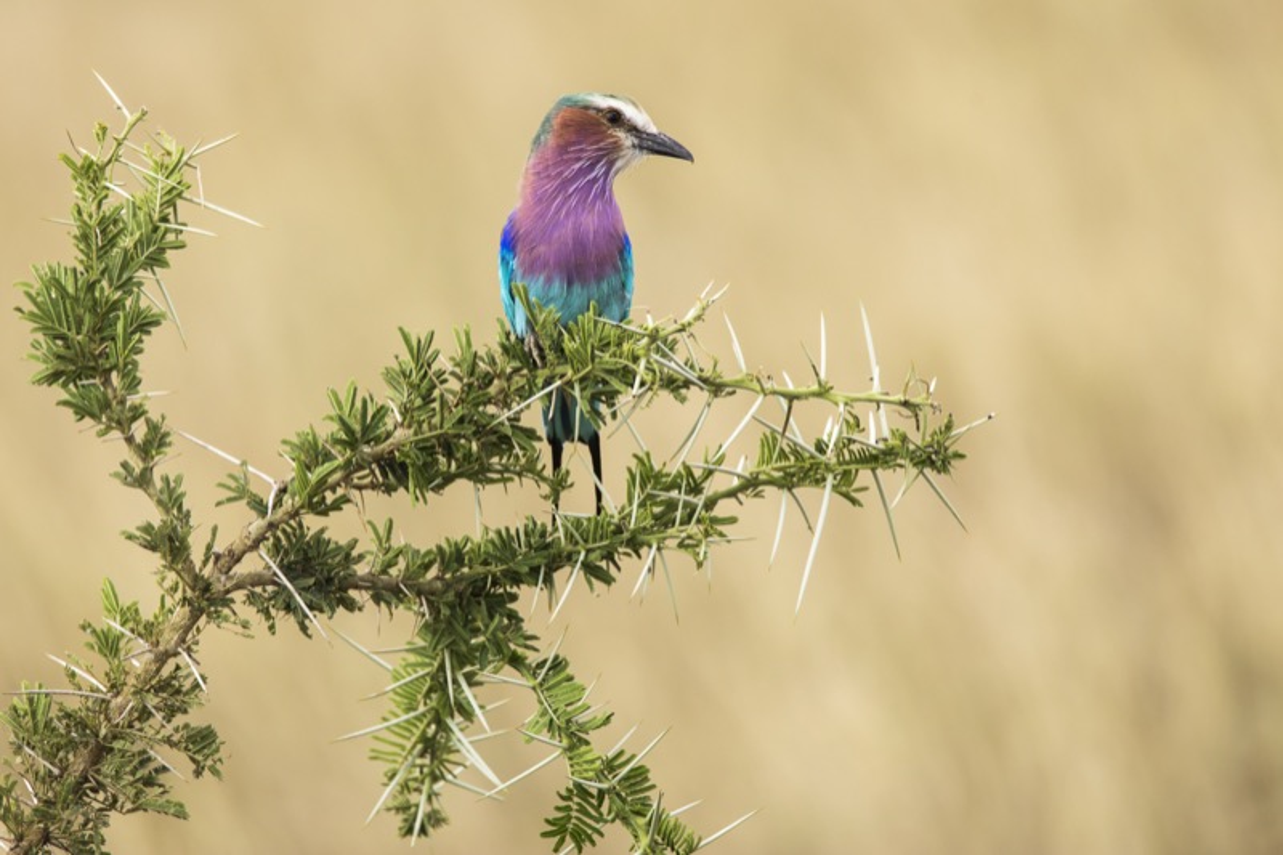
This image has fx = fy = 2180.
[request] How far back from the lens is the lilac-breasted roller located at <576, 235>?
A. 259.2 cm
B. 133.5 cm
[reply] B
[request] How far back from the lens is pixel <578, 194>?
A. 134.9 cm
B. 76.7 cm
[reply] A
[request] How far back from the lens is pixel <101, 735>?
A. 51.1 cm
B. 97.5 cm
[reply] B
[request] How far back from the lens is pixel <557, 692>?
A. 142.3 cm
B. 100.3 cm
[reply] B
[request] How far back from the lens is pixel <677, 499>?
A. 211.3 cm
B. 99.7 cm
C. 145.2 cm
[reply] B
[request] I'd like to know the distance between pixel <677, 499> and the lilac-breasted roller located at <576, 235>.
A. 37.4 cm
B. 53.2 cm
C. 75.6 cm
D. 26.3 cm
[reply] A
